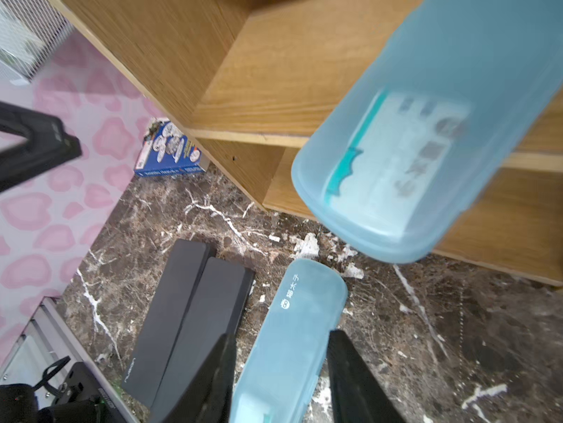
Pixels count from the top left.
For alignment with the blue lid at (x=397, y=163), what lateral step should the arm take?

right by 5.0 cm

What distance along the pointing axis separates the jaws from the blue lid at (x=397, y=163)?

approx. 3.5 cm

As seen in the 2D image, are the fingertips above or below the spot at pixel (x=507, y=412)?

above

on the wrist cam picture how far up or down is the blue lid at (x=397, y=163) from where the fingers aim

up by 6.0 cm

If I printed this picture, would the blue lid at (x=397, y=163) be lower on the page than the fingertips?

no

